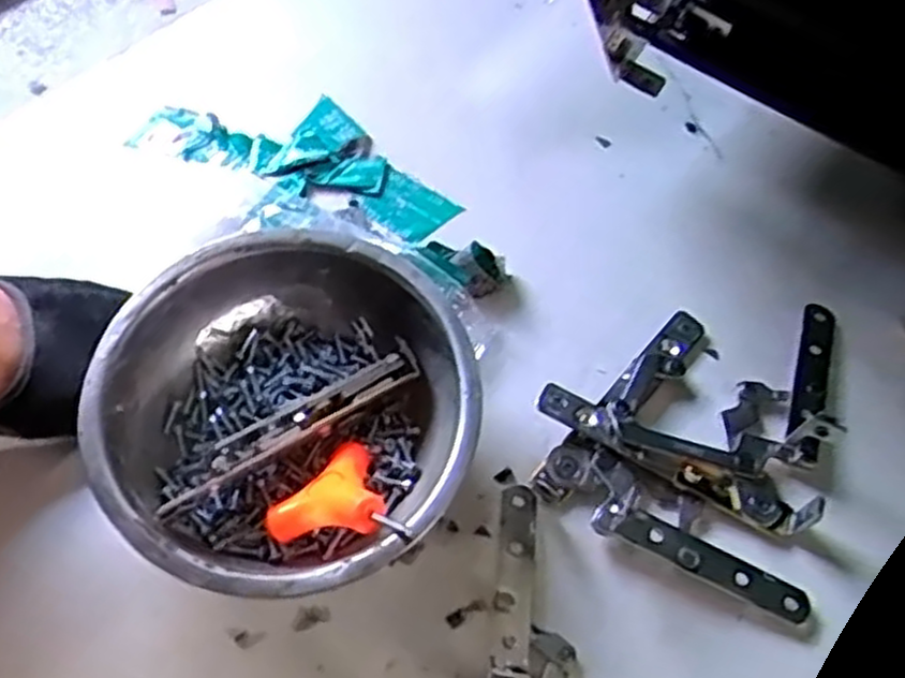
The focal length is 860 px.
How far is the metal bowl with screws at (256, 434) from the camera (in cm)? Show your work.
Edge pixels: (78, 411), (483, 411)
Actual size: about 20.1 cm
Size in the image = 483 - 78 = 405 px
Distance = focal length * actual size / size in the image = 860 * 20.1 / 405 = 42.7 cm
